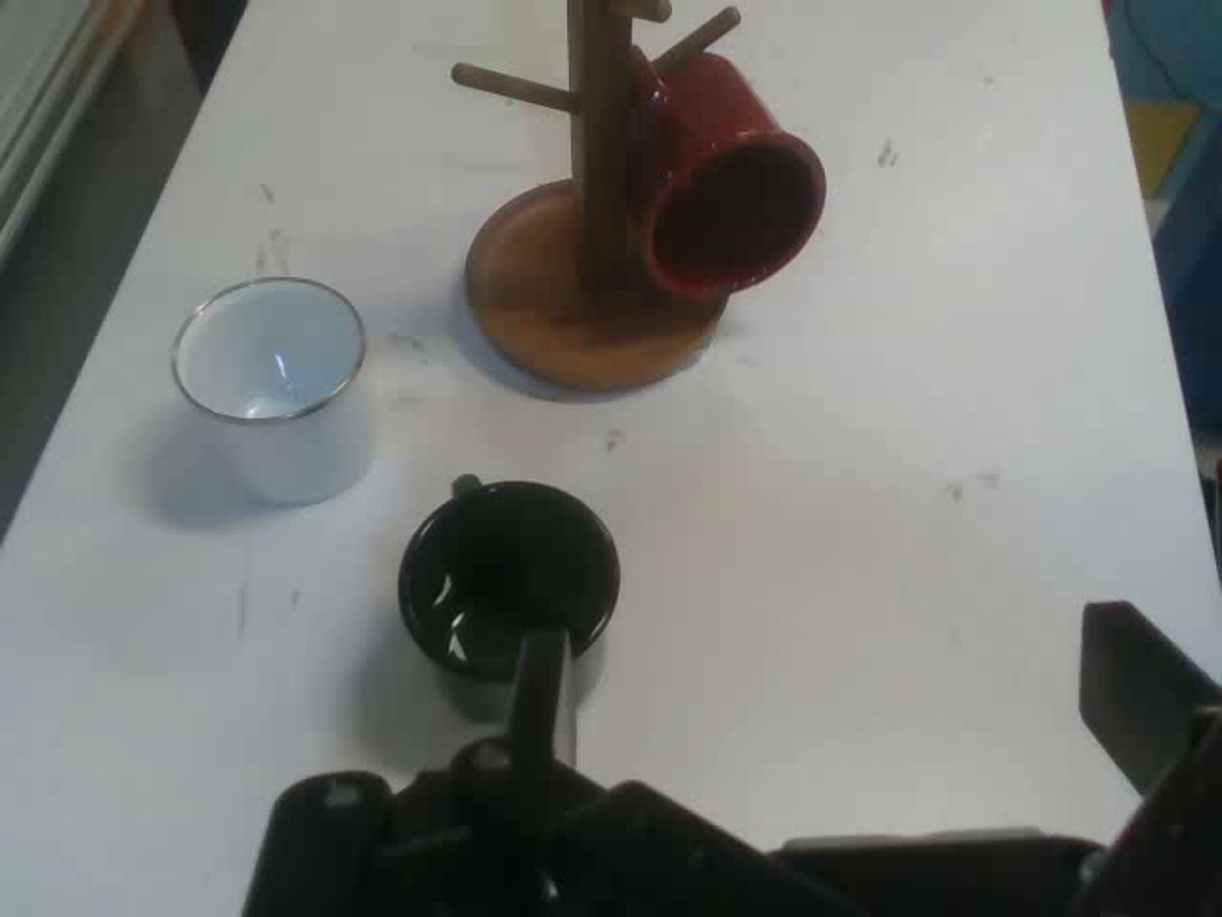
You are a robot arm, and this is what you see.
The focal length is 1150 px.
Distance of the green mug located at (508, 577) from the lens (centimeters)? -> ~51.7cm
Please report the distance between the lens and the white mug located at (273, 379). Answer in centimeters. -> ~57.4cm
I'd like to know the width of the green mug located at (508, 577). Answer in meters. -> ~0.090m
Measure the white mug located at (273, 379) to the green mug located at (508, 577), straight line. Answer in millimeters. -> ~163mm
